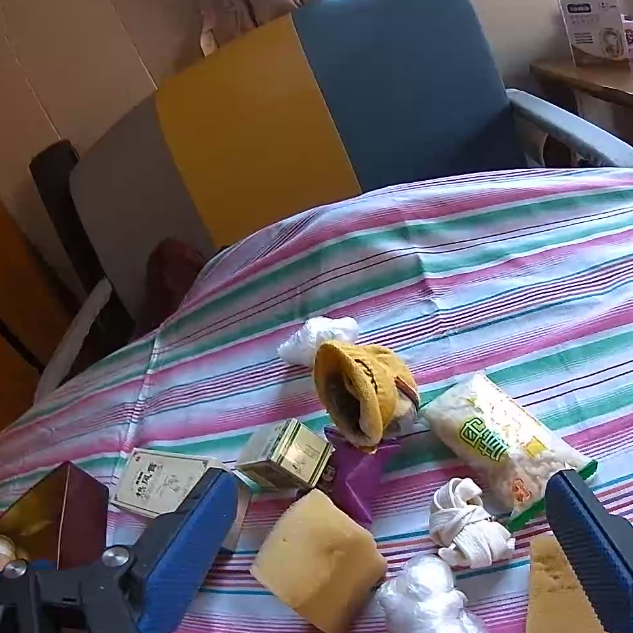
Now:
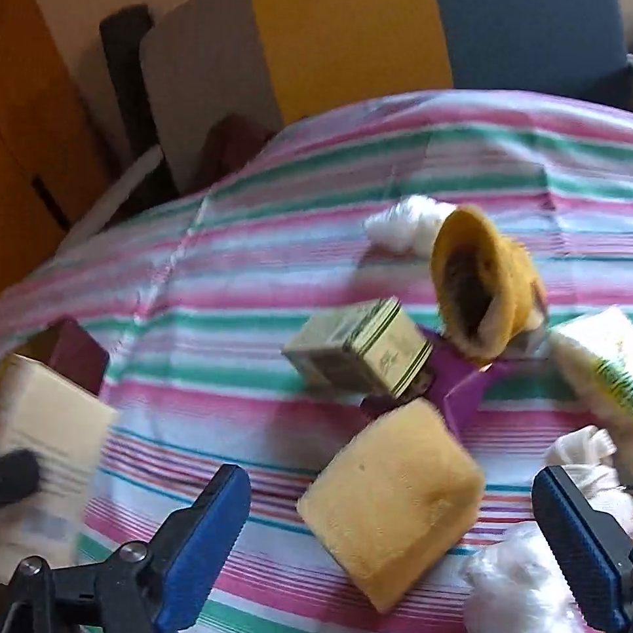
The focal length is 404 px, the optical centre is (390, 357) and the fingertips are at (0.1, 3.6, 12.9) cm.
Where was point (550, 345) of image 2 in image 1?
[427, 419]
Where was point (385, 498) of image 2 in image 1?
[301, 557]
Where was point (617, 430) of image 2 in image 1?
[488, 473]
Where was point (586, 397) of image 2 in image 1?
[461, 453]
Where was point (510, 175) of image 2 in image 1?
[392, 272]
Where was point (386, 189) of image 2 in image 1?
[295, 308]
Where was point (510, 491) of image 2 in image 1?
[414, 536]
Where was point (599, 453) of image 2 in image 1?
[466, 496]
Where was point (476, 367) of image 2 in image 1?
[367, 453]
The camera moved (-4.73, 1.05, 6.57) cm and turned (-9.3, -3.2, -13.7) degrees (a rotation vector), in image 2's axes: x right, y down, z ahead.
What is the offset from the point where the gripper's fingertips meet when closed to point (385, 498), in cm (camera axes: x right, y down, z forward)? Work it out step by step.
Match in image 1: (301, 557)
Lens distortion: too large to triangulate
Estimated depth ≈ 11.5 cm
Right of the camera ≈ -0.1 cm
Down from the camera ≈ 4.2 cm
From the fingertips = (right, down, depth) - fingertips = (-0.1, 4.2, 11.5) - (0.1, 3.6, 12.9) = (-0.2, 0.6, -1.4) cm
Between the fingers? yes
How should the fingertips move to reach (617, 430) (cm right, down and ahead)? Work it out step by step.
Match in image 1: (488, 473)
Lens distortion: too large to triangulate
Estimated depth ≈ 15.9 cm
Right of the camera ≈ 10.2 cm
Down from the camera ≈ 3.3 cm
From the fingertips = (right, down, depth) - fingertips = (10.2, 3.3, 15.9) - (0.1, 3.6, 12.9) = (10.1, -0.3, 3.0) cm
Between the fingers? no
